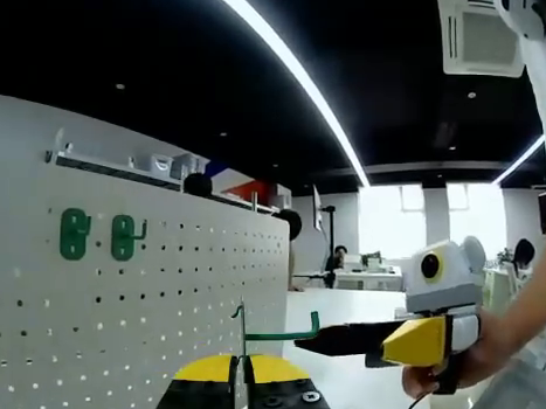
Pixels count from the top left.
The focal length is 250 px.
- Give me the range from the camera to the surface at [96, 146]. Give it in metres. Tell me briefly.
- The camera is 2.21 metres from the surface at [96, 146].
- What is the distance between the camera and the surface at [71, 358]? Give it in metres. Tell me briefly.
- Close to 0.13 metres.
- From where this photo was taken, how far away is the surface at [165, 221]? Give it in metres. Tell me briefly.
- It's 0.25 metres away.
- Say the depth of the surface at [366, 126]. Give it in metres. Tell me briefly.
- Somewhere near 3.53 metres.
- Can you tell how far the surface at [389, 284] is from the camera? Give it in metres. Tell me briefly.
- Roughly 3.09 metres.
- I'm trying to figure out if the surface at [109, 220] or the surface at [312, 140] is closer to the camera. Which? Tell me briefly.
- The closer one is the surface at [109, 220].
